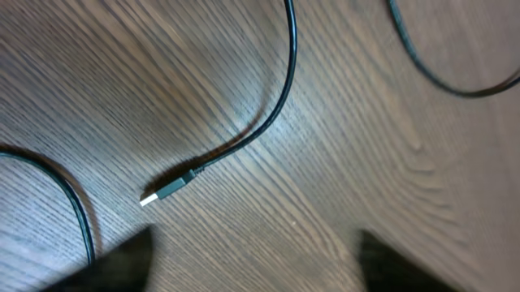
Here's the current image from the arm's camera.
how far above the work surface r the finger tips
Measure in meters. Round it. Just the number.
0.11
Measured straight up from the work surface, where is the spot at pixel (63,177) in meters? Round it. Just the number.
0.00
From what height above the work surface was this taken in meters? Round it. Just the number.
0.19
